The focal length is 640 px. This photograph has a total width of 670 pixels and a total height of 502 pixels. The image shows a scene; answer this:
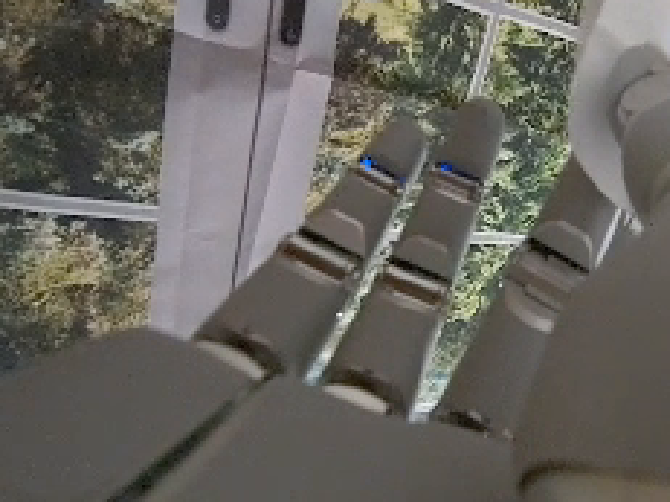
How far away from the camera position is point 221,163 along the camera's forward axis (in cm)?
53.0

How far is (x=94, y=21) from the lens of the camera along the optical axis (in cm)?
48.0

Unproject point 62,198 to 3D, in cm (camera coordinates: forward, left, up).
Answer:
(53.0, 17.2, 3.2)

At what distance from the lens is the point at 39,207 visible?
20.93 inches

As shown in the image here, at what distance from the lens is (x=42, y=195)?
1.731ft

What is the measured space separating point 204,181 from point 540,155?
11.05 inches

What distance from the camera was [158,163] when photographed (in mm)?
525

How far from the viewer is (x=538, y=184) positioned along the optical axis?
595 millimetres

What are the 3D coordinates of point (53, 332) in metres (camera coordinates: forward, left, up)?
(0.579, 0.194, -0.057)

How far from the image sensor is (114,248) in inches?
21.70

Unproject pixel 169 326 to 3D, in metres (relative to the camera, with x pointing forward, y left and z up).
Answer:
(0.591, 0.121, -0.057)

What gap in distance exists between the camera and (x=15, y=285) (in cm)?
55.6

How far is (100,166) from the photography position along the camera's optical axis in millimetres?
522
